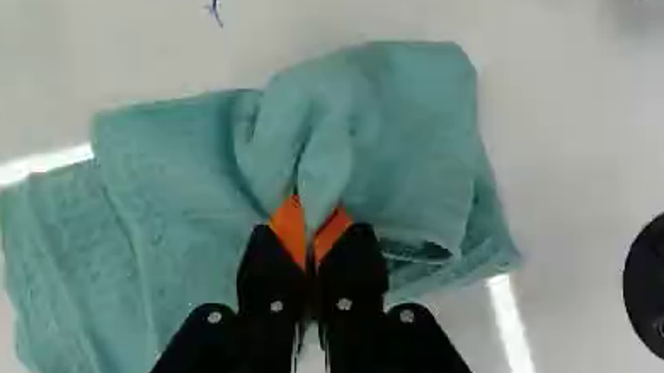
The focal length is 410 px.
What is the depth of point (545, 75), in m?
0.228
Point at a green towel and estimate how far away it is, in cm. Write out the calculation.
Location: (126, 237)
Opposite edges: (10, 296), (476, 129)
Size in pixels = √((476 - 10)² + (296 - 129)²) = 495 px
True size ≈ 24.1 cm
Depth = focal length × true size / size in pixels = 410 × 24.1 / 495 = 20.0 cm
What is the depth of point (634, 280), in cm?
22.0
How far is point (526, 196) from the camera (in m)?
0.222
